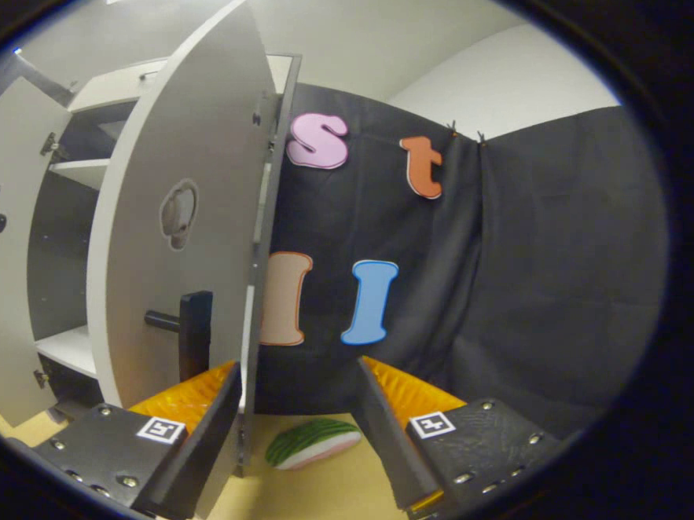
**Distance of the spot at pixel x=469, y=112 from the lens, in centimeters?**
107.1

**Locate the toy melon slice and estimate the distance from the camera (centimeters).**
x=313, y=442, 48.0 cm

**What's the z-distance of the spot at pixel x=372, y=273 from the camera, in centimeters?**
79.3

